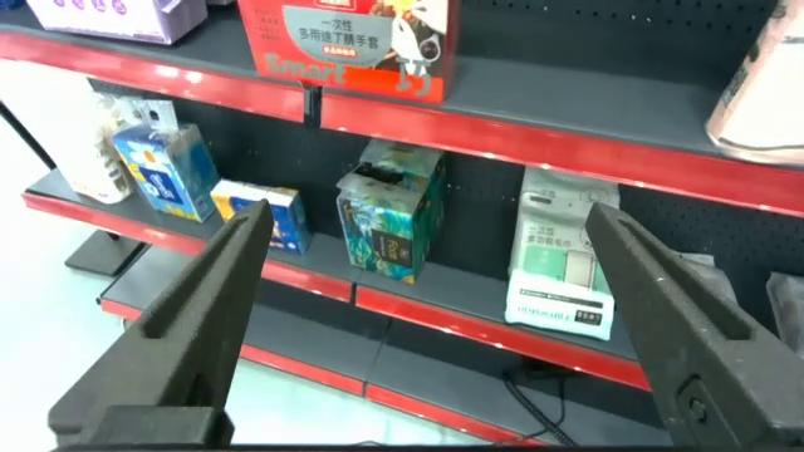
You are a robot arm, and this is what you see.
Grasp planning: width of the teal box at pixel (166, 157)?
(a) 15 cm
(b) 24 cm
(a)

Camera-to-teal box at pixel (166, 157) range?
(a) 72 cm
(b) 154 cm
(a)

